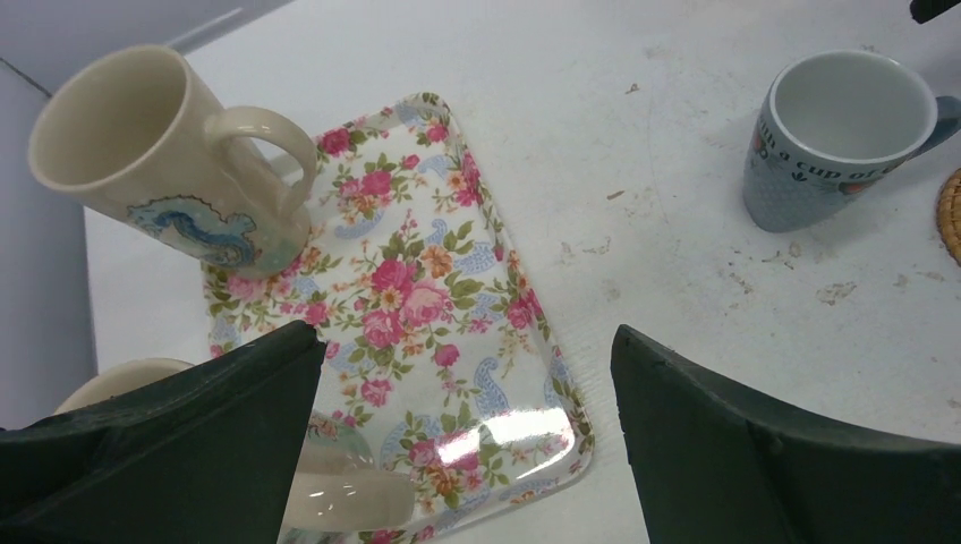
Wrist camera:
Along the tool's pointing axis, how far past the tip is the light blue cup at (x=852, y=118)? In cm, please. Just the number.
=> 15.1
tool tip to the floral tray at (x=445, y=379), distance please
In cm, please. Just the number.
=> 16.1
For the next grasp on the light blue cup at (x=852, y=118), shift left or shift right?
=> right
